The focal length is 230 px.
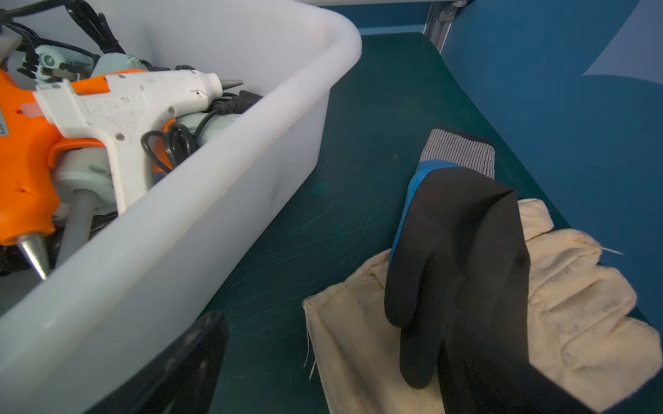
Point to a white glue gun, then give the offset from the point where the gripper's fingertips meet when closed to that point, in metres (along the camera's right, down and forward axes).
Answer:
[126, 104], offset (-0.139, -0.108, 0.060)

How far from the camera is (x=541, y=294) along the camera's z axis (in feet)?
0.615

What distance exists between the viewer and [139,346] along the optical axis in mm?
121

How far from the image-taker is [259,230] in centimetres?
20.2

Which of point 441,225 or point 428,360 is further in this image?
point 441,225

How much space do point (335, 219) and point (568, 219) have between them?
0.260m

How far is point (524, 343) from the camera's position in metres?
0.161

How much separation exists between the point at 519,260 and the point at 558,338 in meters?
0.055

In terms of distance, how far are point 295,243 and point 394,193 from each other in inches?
4.53

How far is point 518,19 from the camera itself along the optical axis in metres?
0.300

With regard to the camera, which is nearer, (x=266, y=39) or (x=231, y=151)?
(x=231, y=151)

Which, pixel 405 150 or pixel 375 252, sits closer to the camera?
pixel 375 252

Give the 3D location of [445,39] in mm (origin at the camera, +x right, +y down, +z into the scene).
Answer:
(207, -265, 422)

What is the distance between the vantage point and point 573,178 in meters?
0.253

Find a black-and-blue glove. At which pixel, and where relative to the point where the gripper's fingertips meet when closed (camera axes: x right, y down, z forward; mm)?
(448, 222), offset (101, -29, 107)

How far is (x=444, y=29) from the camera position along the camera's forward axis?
415 millimetres

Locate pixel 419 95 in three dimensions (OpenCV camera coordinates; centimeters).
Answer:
(13.1, -14.1, 34.8)

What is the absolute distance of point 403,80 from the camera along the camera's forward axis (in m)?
0.369
